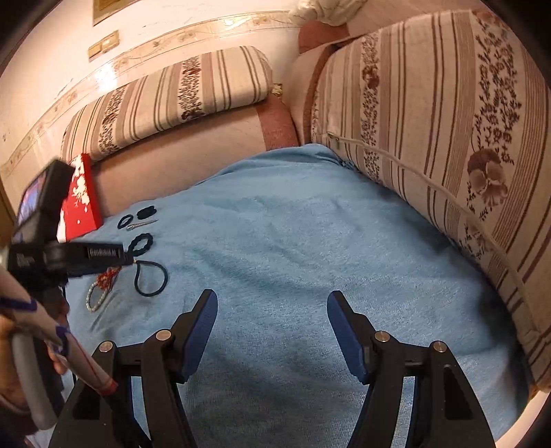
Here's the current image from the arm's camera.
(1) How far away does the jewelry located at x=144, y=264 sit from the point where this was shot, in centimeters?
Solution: Approximately 30.0cm
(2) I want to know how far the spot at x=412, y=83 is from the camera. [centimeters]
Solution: Approximately 17.9cm
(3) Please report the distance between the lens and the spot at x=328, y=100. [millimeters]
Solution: Approximately 419mm
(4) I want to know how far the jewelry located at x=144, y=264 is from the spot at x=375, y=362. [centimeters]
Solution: Approximately 34.2cm
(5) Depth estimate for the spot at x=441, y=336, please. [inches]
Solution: Approximately 5.3in
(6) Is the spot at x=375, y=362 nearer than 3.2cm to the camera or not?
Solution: No
